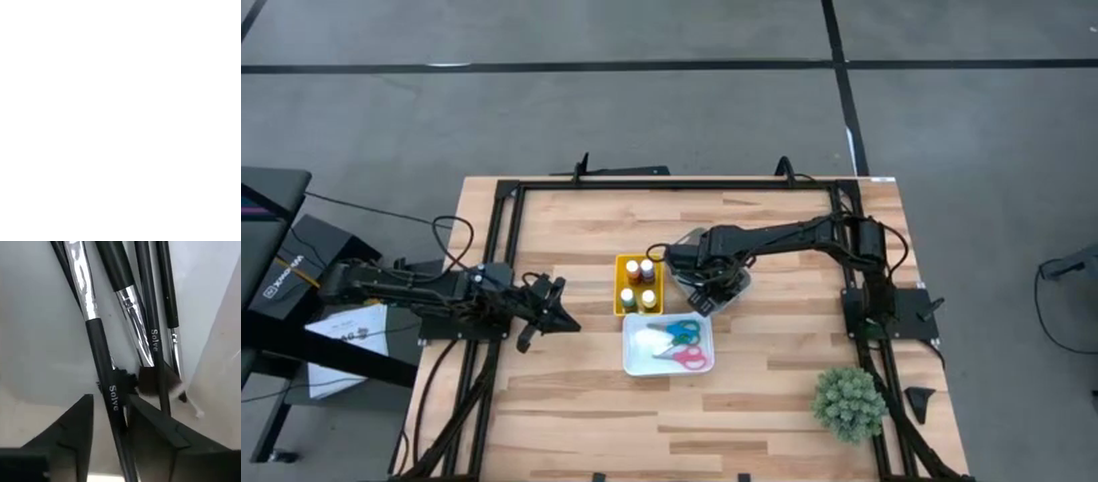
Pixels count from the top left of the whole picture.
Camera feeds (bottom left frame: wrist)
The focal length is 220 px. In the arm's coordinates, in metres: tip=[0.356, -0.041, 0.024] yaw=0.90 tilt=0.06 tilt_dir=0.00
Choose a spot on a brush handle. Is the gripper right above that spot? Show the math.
Brush handle: pixel (107, 378)
Spot straight below the gripper: (111, 403)
Error right in the image: about -0.003 m
Error up in the image: about 0.015 m
Image right, in the arm's axes = (cos(yaw), sin(yaw)) = (cos(0.90), sin(0.90)) = (0.622, 0.783)
Image up, in the arm's axes = (-sin(yaw), cos(yaw)) = (-0.783, 0.622)
Move = error right * image right + error up * image up = -0.003 * (0.622, 0.783) + 0.015 * (-0.783, 0.622) = (-0.014, 0.007) m
Goal = tip + move = (0.356, -0.041) + (-0.014, 0.007) = (0.342, -0.034) m
Distance to move = sqrt((-0.014)^2 + 0.007^2) = 0.016 m
Lined up (within 0.02 m)? 0.016 < 0.02, so yes
